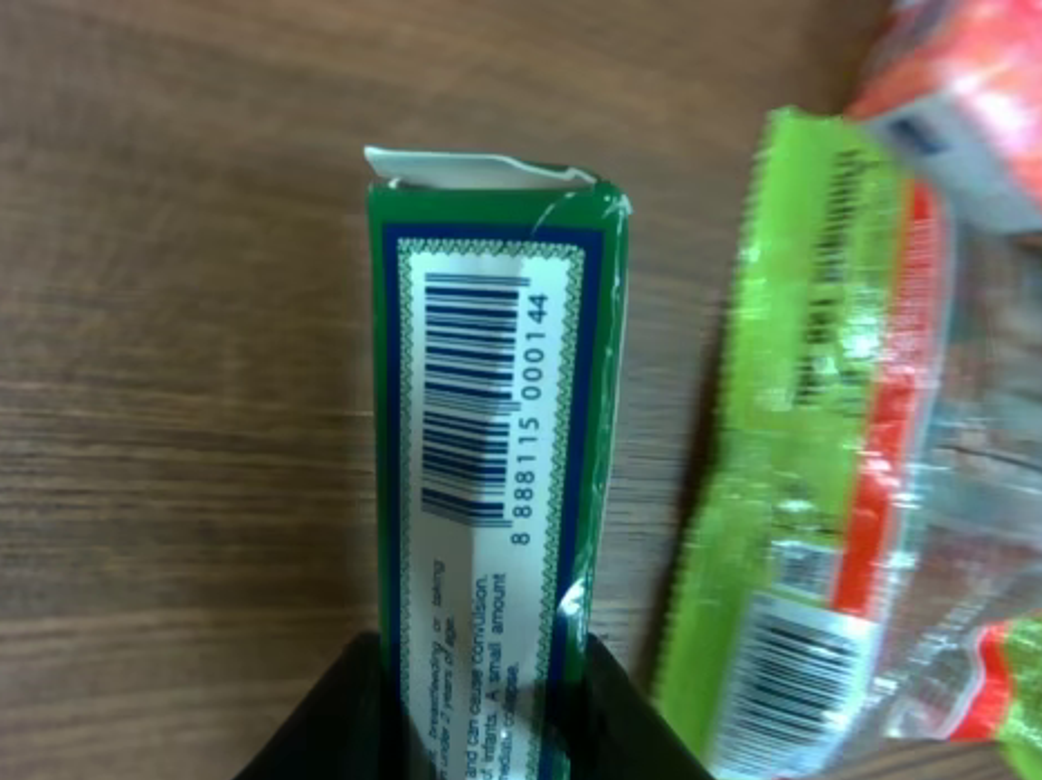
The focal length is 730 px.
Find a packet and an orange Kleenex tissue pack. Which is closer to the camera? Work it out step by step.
Packet: pixel (497, 226), depth ≈ 6.3 cm
Orange Kleenex tissue pack: pixel (1005, 81), depth ≈ 14.0 cm
Depths: 6.3 < 14.0
Closer: packet
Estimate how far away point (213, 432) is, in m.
0.108
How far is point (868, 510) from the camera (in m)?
0.138
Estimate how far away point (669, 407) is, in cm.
14.7
